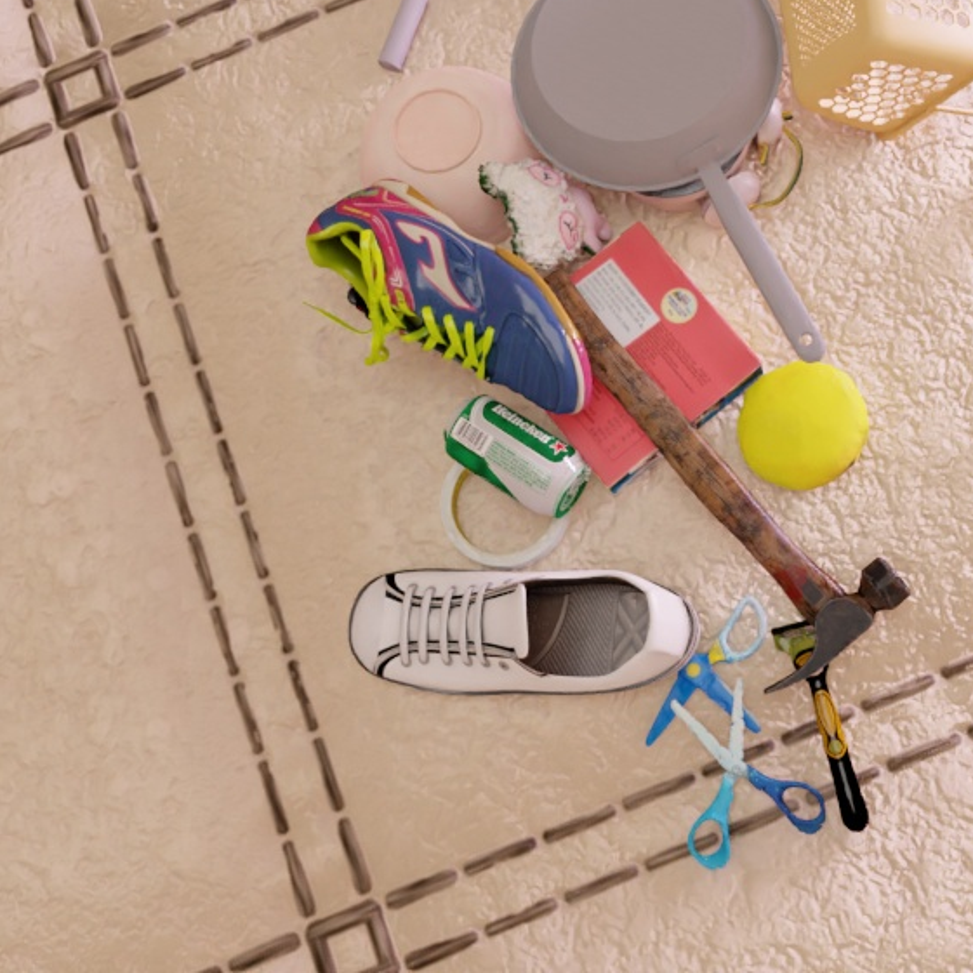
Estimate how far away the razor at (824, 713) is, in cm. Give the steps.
Opposite edges: (791, 623), (854, 831)
Real size across the line of sight ≈ 14.7 cm
Size in pixels = sqrt((854 - 791)^2 + (831 - 623)^2) = 217 px
Focal length ≈ 1590 px
Distance from the camera = focal length * real size / size in pixels = 1590 * 14.7 / 217 = 107.7 cm
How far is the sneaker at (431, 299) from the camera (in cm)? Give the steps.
Opposite edges: (307, 226), (590, 395)
Real size across the line of sight ≈ 23.0 cm
Size in pixels = sqrt((590 - 307)^2 + (395 - 226)^2) = 330 px
Distance from the camera = focal length * real size / size in pixels = 1590 * 23.0 / 330 = 110.8 cm
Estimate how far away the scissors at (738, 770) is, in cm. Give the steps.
Opposite edges: (731, 702), (730, 858)
Real size across the line of sight ≈ 10.6 cm
Size in pixels = sqrt((731 - 730)^2 + (858 - 702)^2) = 156 px
Distance from the camera = focal length * real size / size in pixels = 1590 * 10.6 / 156 = 108.0 cm
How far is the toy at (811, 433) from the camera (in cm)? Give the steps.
Opposite edges: (736, 423), (870, 423)
Real size across the line of sight ≈ 9.4 cm
Size in pixels = 870 - 736 = 134 px
Distance from the camera = focal length * real size / size in pixels = 1590 * 9.4 / 134 = 111.5 cm
